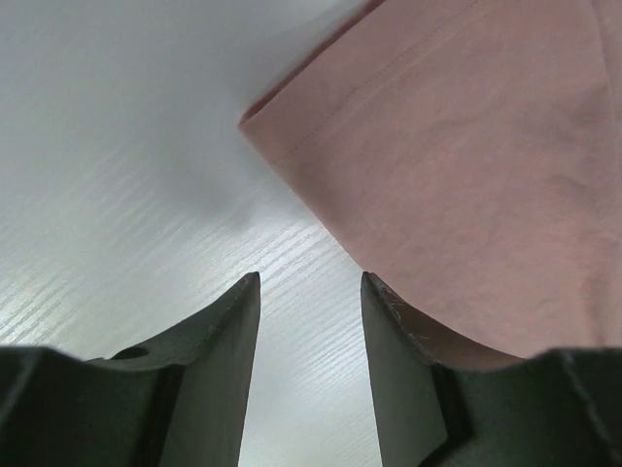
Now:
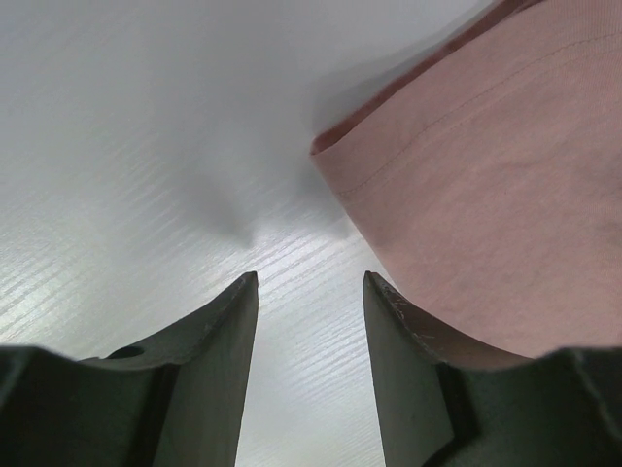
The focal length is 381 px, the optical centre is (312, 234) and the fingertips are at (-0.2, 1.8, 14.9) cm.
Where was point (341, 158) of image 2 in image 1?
[269, 125]
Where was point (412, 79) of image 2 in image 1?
[334, 41]
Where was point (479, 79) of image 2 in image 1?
[402, 37]
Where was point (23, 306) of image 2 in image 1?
out of view
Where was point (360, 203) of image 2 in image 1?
[295, 171]
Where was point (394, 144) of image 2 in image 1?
[323, 108]
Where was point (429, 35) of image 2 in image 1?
out of view
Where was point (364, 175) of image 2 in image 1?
[295, 141]
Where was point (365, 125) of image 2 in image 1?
[291, 90]
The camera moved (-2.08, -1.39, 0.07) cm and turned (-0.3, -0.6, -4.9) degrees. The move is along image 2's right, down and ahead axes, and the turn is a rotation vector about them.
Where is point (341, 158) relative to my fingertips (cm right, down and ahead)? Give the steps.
Same point in image 1: (269, 125)
Lens distortion: small
Without the rotation = (269, 125) rotated by (0.3, 0.6, 4.9) degrees = (283, 120)
Shift in x = 283 - 341 = -58 px
Pixels from centre = 283 - 312 = -29 px
Depth = (focal length * move right - pixels from centre * move ahead) / shift = (381 * (-2.08) - (-29) * 0.07) / (-58) = (-792.48 - (-2.03)) / (-58) = -790.45 / (-58) = 13.6 cm
Right of the camera = (x - centre x) * depth / focal length = (341 - 312) * 13.6 / 381 = 1.0 cm
Down from the camera = (y - centre y) * depth / focal length = (158 - 234) * 13.6 / 381 = -2.7 cm
From the fingertips = (right, down, depth) - fingertips = (1.0, -2.7, 13.6) - (-0.2, 1.8, 14.9) = (1.2, -4.5, -1.3) cm
Would closing now pinch that exact spot? no
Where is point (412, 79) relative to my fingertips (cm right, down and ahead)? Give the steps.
Same point in image 1: (334, 41)
Lens distortion: small
Without the rotation = (334, 41) rotated by (0.3, 0.6, 4.9) degrees = (355, 41)
Shift in x = 355 - 412 = -57 px
Pixels from centre = 355 - 312 = 43 px
Depth = (focal length * move right - pixels from centre * move ahead) / shift = (381 * (-2.08) - 43 * 0.07) / (-57) = (-792.48 - 3.01) / (-57) = -795.49 / (-57) = 14.0 cm
Right of the camera = (x - centre x) * depth / focal length = (412 - 312) * 14.0 / 381 = 3.7 cm
Down from the camera = (y - centre y) * depth / focal length = (79 - 234) * 14.0 / 381 = -5.7 cm
From the fingertips = (right, down, depth) - fingertips = (3.7, -5.7, 14.0) - (-0.2, 1.8, 14.9) = (3.9, -7.5, -0.9) cm
Would closing now pinch that exact spot? no
